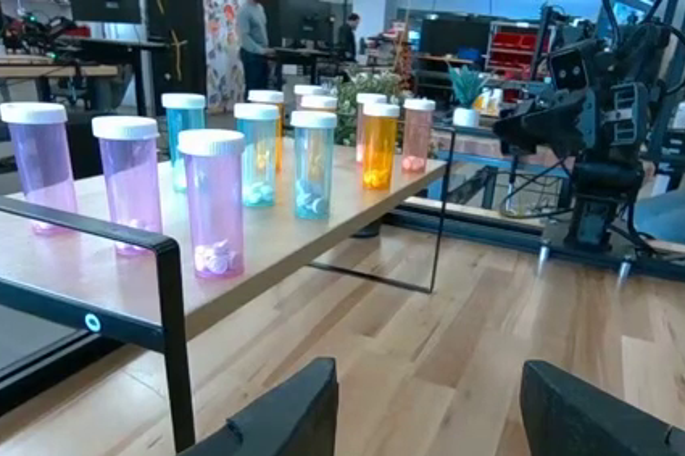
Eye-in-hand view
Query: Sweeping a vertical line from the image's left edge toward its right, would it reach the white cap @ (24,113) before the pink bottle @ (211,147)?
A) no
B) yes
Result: B) yes
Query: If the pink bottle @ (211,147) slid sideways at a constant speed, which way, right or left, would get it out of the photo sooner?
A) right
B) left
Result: B) left
